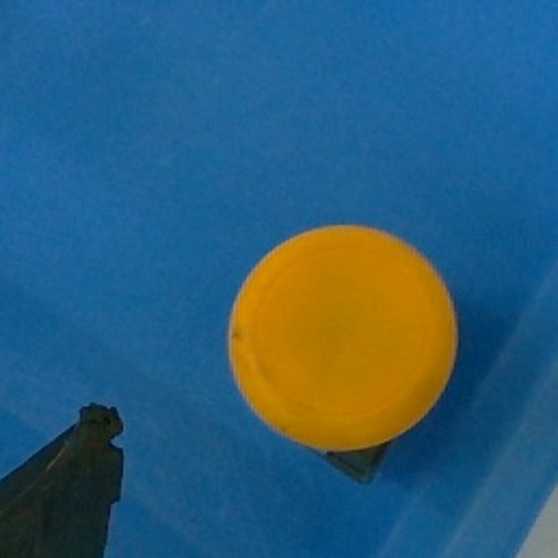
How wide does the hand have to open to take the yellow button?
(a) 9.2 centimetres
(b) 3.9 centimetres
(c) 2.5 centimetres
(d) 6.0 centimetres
b
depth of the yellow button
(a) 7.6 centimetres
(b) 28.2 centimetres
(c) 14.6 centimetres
c
